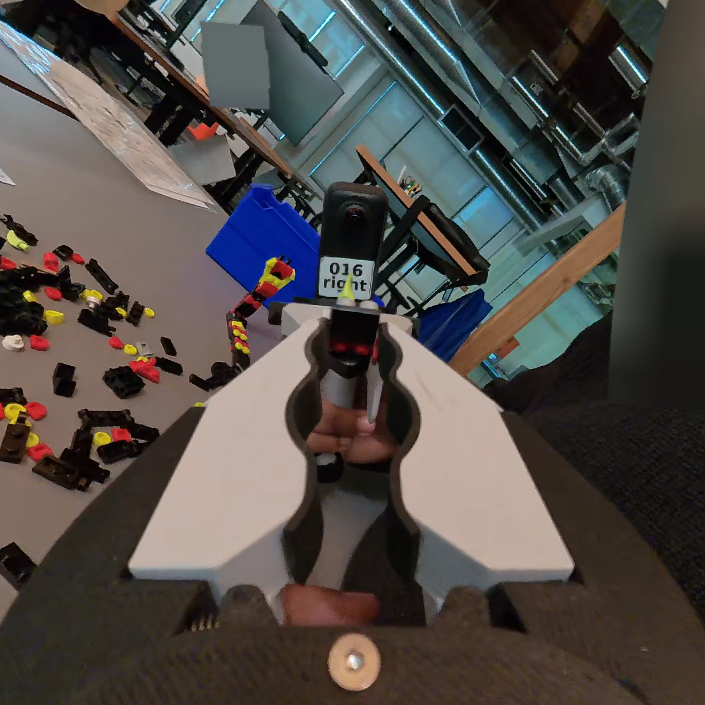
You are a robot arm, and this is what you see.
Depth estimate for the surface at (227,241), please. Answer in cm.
55.0 centimetres

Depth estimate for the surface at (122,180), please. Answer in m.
0.516 metres

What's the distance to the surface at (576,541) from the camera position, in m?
0.066 metres

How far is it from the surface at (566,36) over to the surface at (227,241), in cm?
448.5 centimetres

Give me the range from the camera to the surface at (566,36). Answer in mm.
3707 millimetres

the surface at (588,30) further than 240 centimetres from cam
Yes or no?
yes

